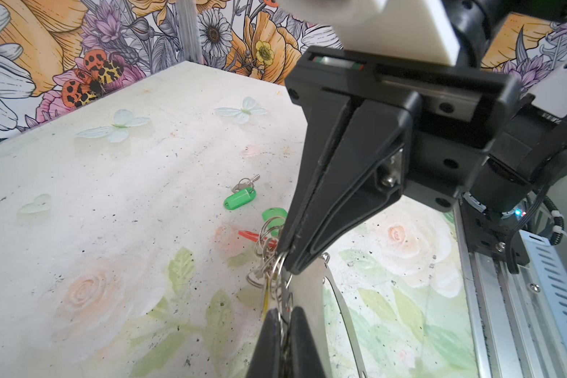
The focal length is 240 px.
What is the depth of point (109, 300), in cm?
24.8
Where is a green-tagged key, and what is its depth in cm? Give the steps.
Pixel: (245, 195)
Edges: (225, 206), (255, 191)
Size in the image = sqrt((255 - 225)^2 + (206 - 191)^2) = 34 px
Physical size ≈ 4.8 cm
Distance from the camera = focal length * physical size / size in the image = 240 * 4.8 / 34 = 33.9 cm
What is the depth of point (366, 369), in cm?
22.4
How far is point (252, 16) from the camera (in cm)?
65.9
